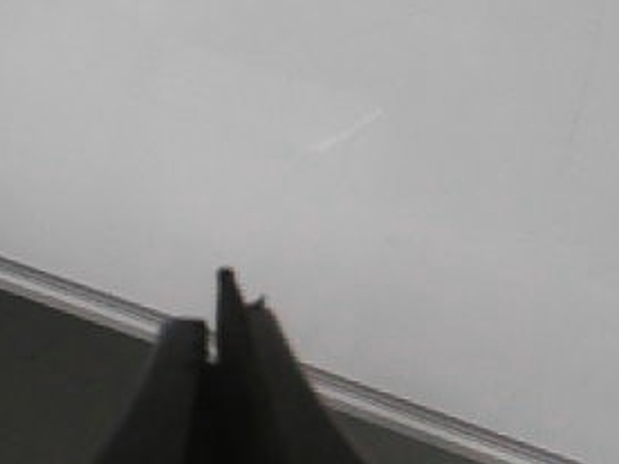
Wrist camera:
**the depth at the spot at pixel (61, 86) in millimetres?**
Close to 429 mm.

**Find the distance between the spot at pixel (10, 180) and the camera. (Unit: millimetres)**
465 mm.

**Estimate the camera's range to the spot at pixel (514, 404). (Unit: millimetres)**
The spot at pixel (514, 404) sits about 465 mm away.

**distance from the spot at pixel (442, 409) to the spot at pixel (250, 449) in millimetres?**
It's about 396 mm.

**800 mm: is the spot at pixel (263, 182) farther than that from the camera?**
no

